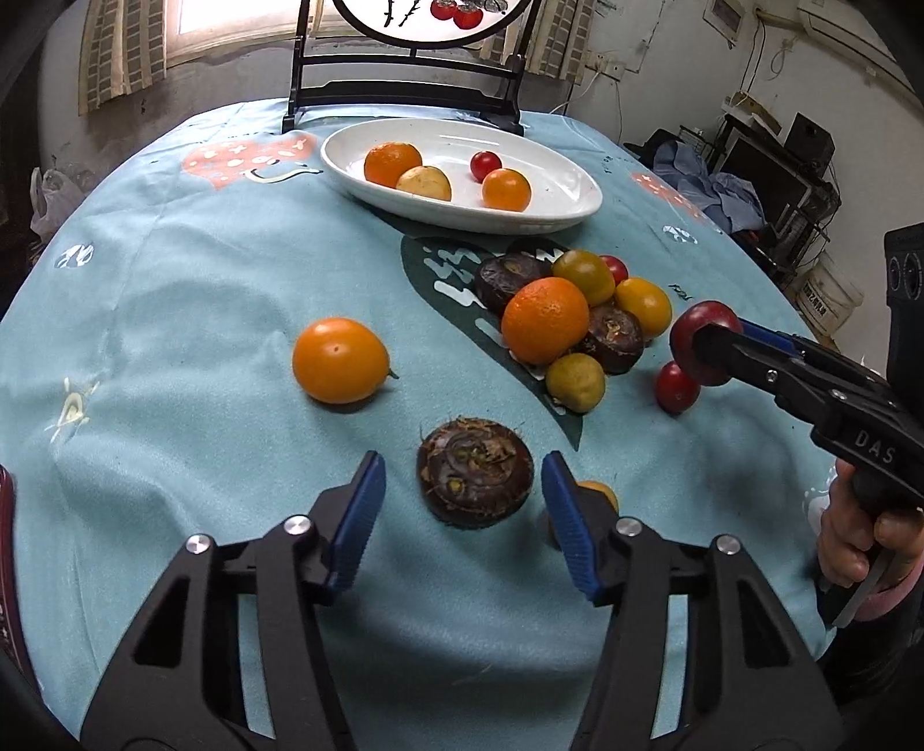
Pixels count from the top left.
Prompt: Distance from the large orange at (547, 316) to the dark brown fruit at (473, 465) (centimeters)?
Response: 7.4 cm.

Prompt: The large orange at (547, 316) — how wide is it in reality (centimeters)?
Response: 4.4 cm.

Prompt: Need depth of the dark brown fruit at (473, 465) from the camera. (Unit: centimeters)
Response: 11.9 cm.

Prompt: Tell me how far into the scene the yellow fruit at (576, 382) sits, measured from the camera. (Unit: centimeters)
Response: 15.3 cm.

